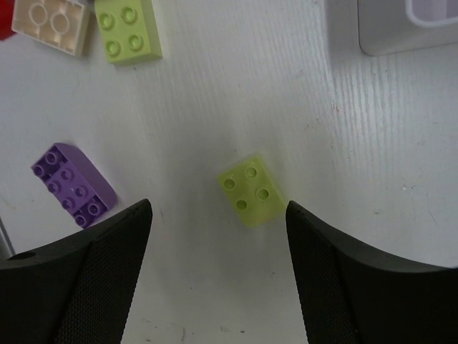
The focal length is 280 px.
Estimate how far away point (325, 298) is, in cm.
8.8
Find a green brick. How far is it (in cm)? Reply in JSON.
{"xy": [247, 184], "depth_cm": 18.2}
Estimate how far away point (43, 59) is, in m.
0.209
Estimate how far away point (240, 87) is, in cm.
18.9
